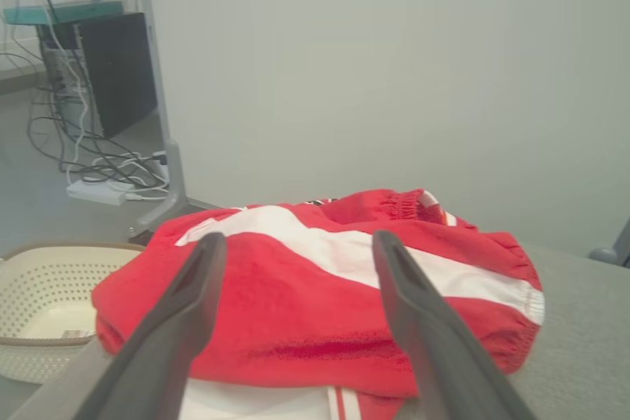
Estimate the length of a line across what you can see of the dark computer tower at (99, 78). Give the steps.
Actual size: about 41.9 cm
Edges: (90, 18), (108, 137)
Size in pixels = sqrt((108 - 90)^2 + (137 - 18)^2) = 120 px
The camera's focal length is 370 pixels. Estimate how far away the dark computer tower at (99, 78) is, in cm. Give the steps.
Distance = focal length * actual size / size in pixels = 370 * 41.9 / 120 = 129.2 cm
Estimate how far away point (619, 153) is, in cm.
53.6
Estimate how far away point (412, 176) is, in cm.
68.6
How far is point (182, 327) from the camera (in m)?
0.076
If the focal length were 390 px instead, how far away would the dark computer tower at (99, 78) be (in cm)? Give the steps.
Distance = focal length * actual size / size in pixels = 390 * 41.9 / 120 = 136.2 cm
